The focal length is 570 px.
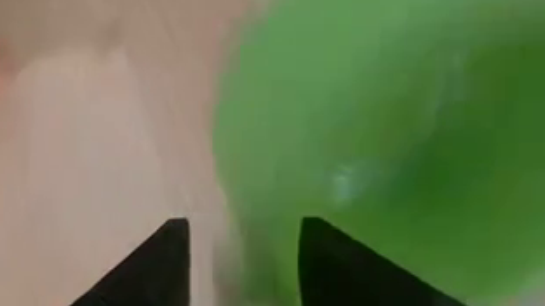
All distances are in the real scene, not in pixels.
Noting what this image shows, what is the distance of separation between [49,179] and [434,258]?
0.397 feet

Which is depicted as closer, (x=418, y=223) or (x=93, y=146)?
(x=418, y=223)

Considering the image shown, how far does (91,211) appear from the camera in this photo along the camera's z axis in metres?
0.175

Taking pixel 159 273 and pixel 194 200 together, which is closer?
pixel 159 273

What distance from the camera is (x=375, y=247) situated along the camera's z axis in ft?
0.503

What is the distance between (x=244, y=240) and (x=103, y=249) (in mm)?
45

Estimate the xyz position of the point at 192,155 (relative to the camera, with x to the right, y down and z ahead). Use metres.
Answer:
(-0.025, 0.001, 0.174)

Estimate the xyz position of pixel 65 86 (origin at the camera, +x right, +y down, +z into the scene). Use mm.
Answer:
(-74, -24, 192)

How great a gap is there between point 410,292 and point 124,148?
0.404 feet

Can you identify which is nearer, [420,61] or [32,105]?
[420,61]

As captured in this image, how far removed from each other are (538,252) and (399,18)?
0.074 metres

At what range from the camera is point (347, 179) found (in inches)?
6.34

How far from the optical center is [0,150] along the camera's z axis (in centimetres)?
19.0

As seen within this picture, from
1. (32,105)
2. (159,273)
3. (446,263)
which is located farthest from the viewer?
(32,105)

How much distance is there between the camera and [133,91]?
0.607ft

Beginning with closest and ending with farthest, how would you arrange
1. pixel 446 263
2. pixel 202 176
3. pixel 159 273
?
pixel 159 273, pixel 446 263, pixel 202 176

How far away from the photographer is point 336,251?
0.300 feet

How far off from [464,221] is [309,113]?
0.166 ft

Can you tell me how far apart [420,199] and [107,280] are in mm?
100

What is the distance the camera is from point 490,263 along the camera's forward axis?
0.148 meters

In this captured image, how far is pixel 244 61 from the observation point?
179 millimetres

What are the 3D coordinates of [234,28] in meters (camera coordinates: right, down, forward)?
(-0.013, -0.041, 0.184)

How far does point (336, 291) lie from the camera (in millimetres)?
87
